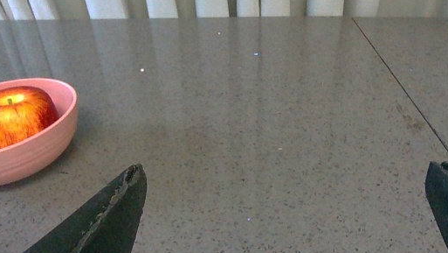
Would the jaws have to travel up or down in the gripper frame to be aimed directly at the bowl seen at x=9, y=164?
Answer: down
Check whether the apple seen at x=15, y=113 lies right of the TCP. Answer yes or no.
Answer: no
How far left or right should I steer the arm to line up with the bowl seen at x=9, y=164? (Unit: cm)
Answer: left by 20.1 cm
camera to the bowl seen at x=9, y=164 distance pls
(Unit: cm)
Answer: 27.8 cm
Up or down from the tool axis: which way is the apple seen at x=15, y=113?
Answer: down
